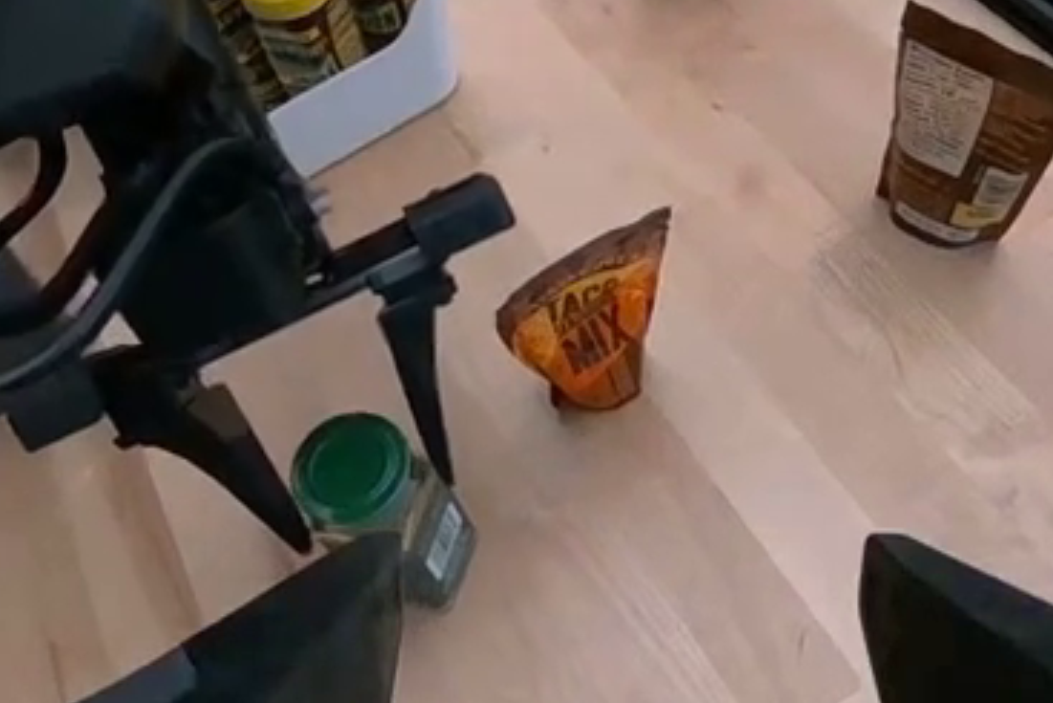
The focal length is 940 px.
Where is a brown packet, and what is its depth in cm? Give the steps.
Location: (988, 104)
Edges: (896, 110), (1040, 174)
Apparent size = √((1040 - 896)² + (174 - 110)²) = 158 px
Actual size ≈ 6.8 cm
Depth = focal length × actual size / apparent size = 940 × 6.8 / 158 = 40.5 cm
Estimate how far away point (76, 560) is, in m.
0.46
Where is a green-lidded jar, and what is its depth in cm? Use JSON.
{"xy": [371, 489], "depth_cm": 33.5}
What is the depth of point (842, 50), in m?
0.54
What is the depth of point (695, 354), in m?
0.46
